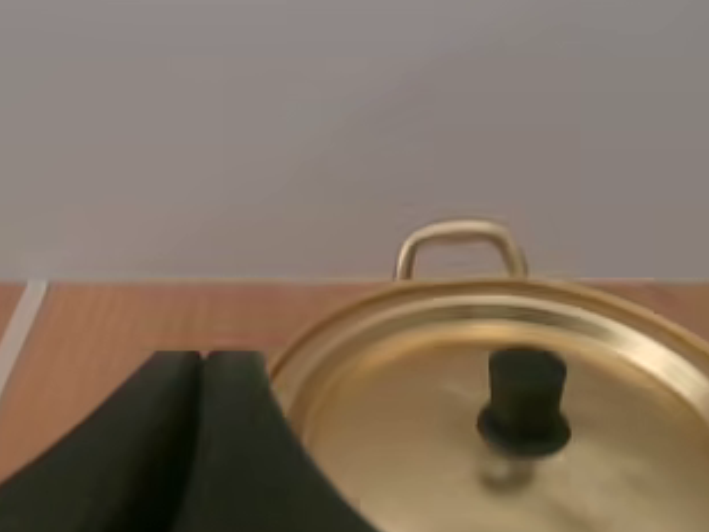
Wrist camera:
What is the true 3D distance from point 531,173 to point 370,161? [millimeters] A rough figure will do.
83 mm.
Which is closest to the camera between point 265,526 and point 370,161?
Point 265,526.
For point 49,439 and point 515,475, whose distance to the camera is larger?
Point 49,439.
